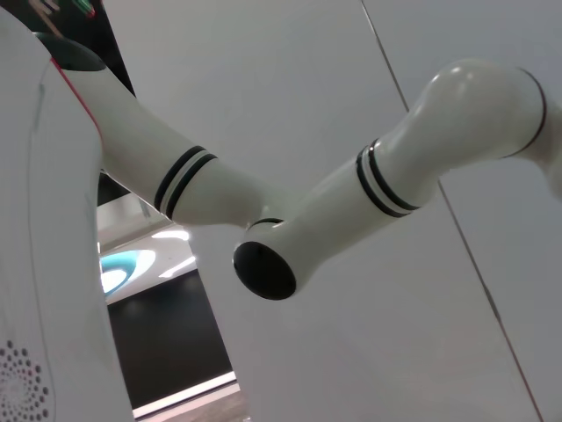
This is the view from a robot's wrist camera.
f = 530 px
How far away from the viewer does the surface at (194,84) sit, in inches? 32.5 in
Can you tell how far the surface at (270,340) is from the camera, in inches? 31.2 in
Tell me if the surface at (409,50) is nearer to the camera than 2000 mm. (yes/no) yes
